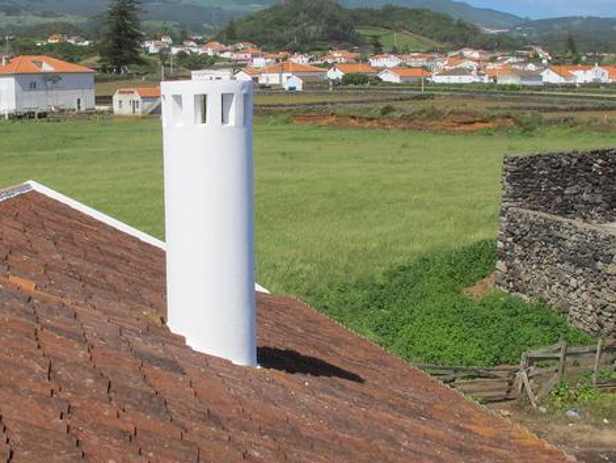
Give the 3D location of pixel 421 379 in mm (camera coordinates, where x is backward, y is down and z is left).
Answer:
(-10523, 1450, -1097)

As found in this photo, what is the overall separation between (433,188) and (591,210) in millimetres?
12468

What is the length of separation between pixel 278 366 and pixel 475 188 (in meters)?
34.4

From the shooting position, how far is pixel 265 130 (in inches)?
2668

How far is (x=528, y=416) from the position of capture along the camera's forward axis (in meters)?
19.4

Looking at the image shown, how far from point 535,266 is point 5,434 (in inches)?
916

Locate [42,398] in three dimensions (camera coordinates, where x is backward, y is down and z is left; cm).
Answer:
(-509, 81, 130)

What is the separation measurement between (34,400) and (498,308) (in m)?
21.6

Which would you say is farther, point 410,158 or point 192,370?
point 410,158

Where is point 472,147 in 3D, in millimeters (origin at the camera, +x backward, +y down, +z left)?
(-55662, -4263, -8321)

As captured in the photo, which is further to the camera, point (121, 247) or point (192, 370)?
point (121, 247)

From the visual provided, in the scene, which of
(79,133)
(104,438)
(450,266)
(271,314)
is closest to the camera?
(104,438)

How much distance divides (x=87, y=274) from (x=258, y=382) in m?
2.19

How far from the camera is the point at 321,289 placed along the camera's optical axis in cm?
2627

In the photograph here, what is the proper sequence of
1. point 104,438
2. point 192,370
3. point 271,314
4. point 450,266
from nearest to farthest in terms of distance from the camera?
point 104,438 → point 192,370 → point 271,314 → point 450,266

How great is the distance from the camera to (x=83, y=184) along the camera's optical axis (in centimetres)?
4216

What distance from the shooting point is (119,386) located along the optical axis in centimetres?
582

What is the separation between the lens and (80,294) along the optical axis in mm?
7839

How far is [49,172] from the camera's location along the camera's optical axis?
46.7m

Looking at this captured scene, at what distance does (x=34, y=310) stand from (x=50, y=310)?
0.21m

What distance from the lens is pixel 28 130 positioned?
68976 mm

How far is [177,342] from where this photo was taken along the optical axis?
7.37m

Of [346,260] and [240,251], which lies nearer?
[240,251]
